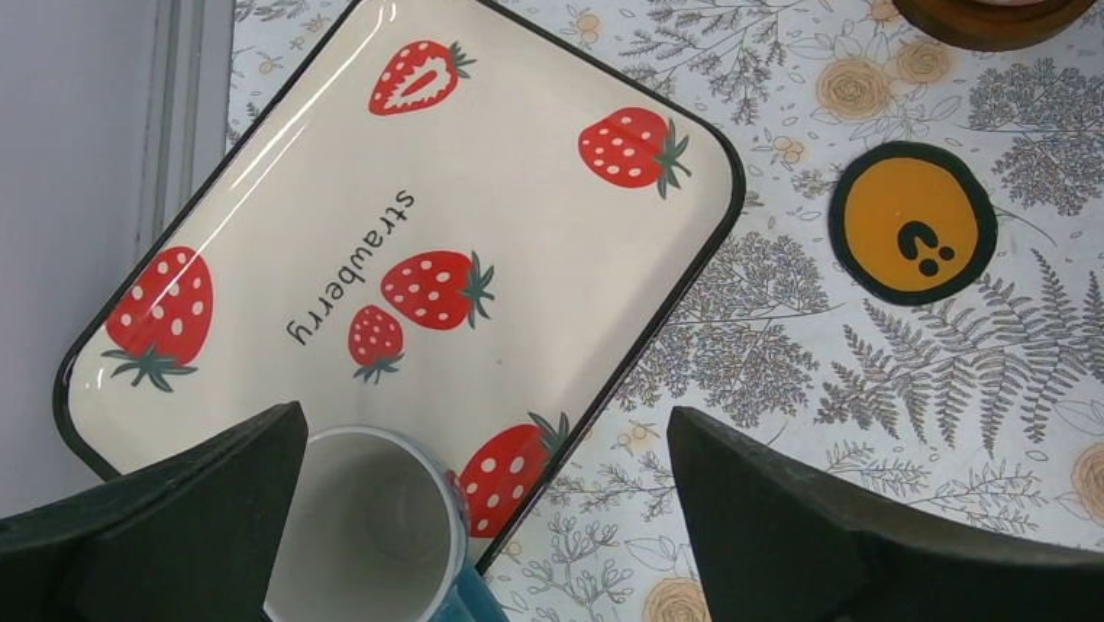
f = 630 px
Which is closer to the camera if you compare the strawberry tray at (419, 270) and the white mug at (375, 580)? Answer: The white mug
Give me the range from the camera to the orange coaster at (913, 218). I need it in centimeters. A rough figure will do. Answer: ~33 cm
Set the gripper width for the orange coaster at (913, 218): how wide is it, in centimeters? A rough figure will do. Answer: ~8 cm
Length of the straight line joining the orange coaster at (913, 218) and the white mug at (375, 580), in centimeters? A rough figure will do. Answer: ~33 cm
